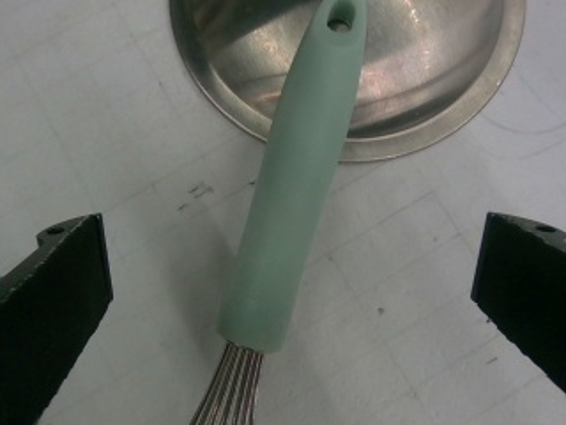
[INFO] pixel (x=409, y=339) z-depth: 148 mm
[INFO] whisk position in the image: (x=299, y=177)
